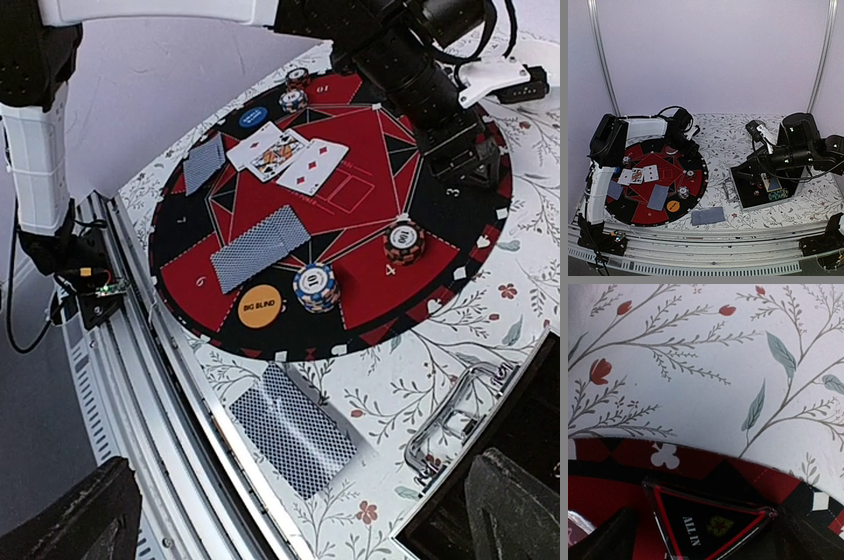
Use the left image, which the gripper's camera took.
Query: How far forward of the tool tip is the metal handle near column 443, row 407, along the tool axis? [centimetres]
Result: 15.8 cm
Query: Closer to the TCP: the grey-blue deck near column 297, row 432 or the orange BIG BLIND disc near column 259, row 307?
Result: The grey-blue deck
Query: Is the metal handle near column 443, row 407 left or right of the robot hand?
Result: Right
